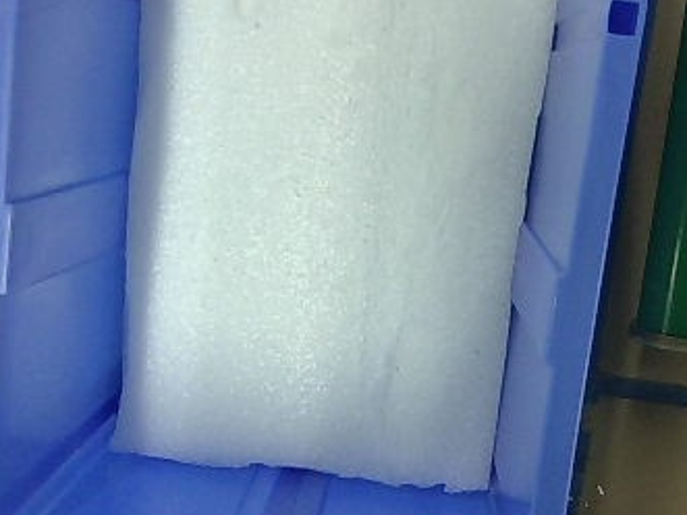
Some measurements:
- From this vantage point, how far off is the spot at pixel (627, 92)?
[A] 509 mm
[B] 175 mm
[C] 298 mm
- C
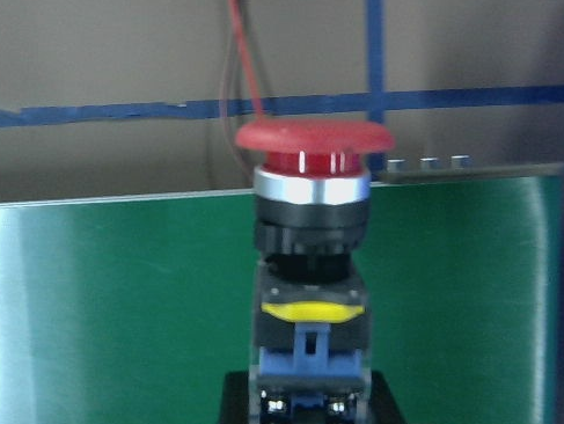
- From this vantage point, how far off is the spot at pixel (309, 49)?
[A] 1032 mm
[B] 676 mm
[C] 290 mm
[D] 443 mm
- C
